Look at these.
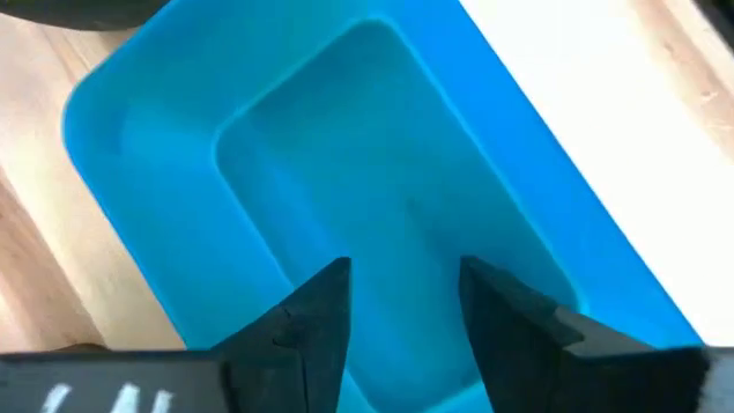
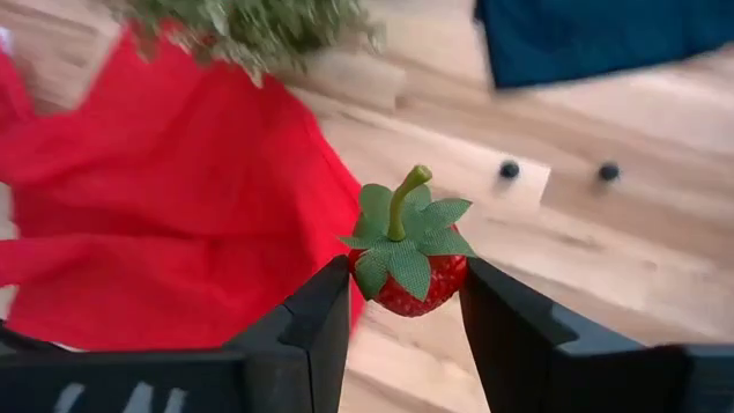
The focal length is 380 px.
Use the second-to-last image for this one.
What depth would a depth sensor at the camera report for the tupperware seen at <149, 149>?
~14.8 cm
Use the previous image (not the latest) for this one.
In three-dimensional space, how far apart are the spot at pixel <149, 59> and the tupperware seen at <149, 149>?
~3.7 cm
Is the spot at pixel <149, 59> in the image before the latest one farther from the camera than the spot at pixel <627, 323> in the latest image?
no
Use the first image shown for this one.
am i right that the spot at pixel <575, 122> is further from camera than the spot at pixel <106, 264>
no
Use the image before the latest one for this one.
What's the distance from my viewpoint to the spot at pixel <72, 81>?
~20.1 cm
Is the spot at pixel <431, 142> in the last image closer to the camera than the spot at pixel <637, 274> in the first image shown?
no
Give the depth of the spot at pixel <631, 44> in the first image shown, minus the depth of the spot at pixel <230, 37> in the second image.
-5.7 cm
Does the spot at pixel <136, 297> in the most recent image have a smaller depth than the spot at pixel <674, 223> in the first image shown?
no
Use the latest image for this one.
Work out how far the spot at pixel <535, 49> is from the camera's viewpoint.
~31.1 cm
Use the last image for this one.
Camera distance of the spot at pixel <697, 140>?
~28.9 cm
